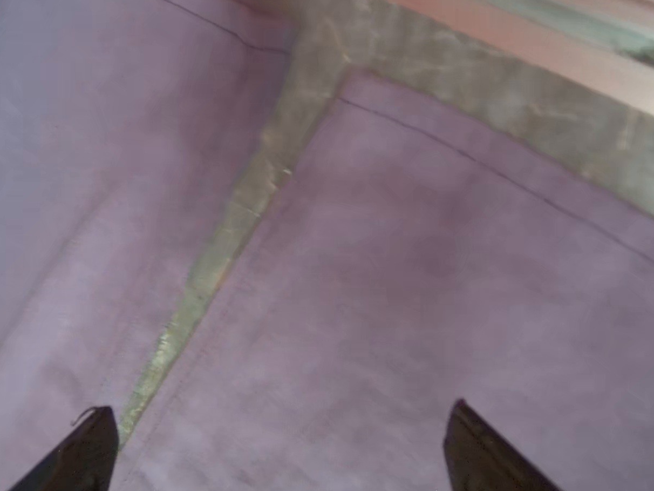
Work out how far point <65, 283> is from the camera's viewpoint. Give it in cm. 21.1cm from the camera.
When you look at this picture and think about how far things are from the camera, which would you say is nearer, point <434, 310> or point <53, 16>? Point <434, 310> is the nearer one.
How far off is point <567, 456> from whoever took this picture? Give it in cm. About 15.3cm.
how far away is point <175, 52> from the camera in this shot
Give it in cm. Looks like 18.0cm.
Depth estimate for point <546, 45>, please. Give it in cm. The depth is 15.8cm.
What is the direct line distance between point <356, 192> and point <546, 45>? Give it in cm. 9.3cm or so.
What is the Euclidean distance between point <567, 456> and point <65, 283>? Give it in cm. Just about 26.5cm.
Tell me the distance from the viewpoint to point <356, 192>. Give it in cm. Roughly 16.2cm.
